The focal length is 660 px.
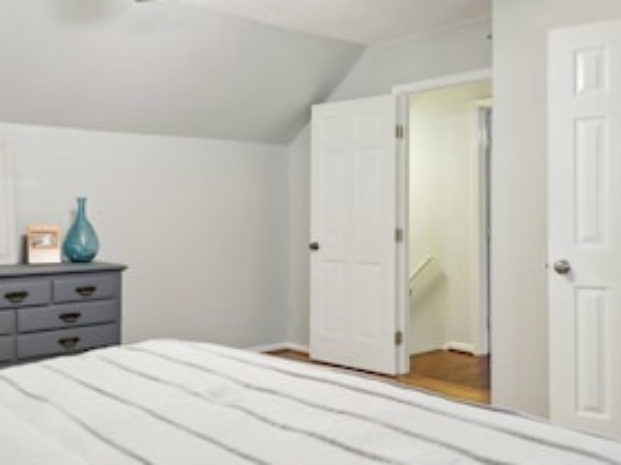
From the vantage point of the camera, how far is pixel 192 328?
192 inches

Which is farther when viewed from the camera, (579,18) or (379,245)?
(379,245)

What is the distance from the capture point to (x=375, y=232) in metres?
4.74

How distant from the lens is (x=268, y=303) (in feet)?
17.7

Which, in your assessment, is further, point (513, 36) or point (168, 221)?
point (168, 221)

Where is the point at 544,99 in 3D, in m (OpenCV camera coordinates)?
(1.18, -0.69, 3.47)

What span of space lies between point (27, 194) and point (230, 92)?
5.04 feet

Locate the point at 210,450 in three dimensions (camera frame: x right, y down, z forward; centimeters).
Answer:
(-20, 42, 127)

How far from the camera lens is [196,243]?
16.0 ft

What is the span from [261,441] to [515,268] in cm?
260

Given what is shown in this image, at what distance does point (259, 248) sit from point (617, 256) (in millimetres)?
2800

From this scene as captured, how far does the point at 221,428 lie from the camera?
139 cm

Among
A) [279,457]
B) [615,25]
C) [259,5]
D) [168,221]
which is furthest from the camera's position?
[168,221]

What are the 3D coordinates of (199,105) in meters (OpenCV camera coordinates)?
(-0.79, -0.89, 4.52)

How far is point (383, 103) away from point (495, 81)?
1.14m

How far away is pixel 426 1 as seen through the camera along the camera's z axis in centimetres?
392

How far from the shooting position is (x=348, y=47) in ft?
15.7

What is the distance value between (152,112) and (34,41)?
40.7 inches

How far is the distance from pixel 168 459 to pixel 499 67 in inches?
119

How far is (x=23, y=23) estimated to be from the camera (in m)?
3.33

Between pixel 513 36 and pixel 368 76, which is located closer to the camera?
pixel 513 36

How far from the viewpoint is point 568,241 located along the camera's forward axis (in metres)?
3.30

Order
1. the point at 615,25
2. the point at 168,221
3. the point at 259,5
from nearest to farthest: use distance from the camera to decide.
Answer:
the point at 615,25
the point at 259,5
the point at 168,221
